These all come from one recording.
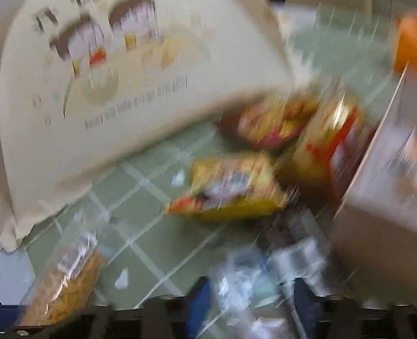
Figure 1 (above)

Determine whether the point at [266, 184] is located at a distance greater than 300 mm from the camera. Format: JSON {"answer": false}
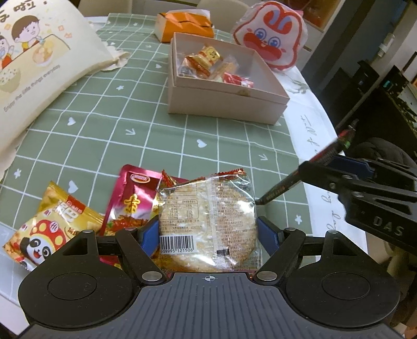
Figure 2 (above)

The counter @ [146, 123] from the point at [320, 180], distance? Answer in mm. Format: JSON {"answer_mm": 236}
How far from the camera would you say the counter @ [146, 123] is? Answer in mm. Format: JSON {"answer_mm": 268}
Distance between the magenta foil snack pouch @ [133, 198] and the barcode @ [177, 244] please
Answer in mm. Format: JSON {"answer_mm": 97}
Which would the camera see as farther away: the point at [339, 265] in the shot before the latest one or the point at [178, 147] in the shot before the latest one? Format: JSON {"answer": "point at [178, 147] in the shot before the latest one"}
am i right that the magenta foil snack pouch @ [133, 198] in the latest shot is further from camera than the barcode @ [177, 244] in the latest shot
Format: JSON {"answer": true}
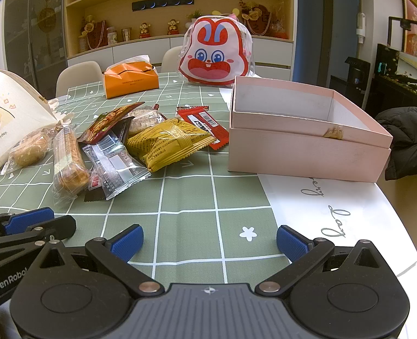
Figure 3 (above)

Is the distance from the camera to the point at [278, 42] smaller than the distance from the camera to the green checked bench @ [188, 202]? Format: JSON {"answer": false}
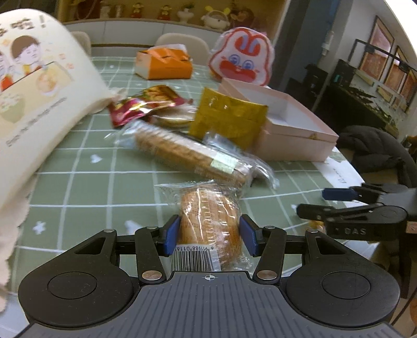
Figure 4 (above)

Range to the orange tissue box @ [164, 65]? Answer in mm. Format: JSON {"answer_mm": 460}
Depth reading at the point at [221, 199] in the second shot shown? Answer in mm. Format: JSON {"answer_mm": 142}
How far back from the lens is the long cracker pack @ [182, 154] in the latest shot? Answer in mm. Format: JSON {"answer_mm": 221}
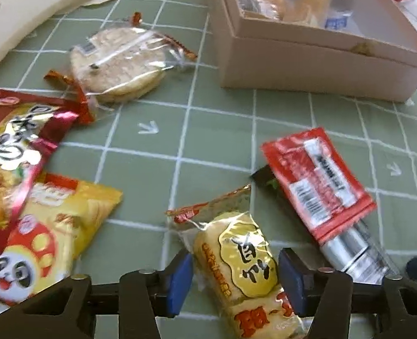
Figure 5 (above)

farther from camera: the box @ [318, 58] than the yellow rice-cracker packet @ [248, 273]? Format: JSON {"answer": true}
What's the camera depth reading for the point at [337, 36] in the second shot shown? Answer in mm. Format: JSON {"answer_mm": 1889}
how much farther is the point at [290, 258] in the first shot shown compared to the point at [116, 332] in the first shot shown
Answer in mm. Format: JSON {"answer_mm": 107}
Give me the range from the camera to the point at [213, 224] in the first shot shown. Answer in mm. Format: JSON {"answer_mm": 228}
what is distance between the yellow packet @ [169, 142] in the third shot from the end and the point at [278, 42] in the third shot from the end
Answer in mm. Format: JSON {"answer_mm": 1376}
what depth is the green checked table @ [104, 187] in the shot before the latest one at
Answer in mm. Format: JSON {"answer_mm": 188}
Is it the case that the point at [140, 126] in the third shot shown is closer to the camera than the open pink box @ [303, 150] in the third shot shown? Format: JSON {"answer": false}
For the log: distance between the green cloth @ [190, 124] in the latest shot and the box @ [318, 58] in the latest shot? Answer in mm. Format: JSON {"answer_mm": 113}
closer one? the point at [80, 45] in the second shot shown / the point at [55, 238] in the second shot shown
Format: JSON {"answer": "point at [55, 238] in the second shot shown"}
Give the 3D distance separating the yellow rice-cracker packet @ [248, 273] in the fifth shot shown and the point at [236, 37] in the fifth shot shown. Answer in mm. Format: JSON {"answer_mm": 156}
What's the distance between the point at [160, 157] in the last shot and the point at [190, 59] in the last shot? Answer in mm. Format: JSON {"answer_mm": 96}
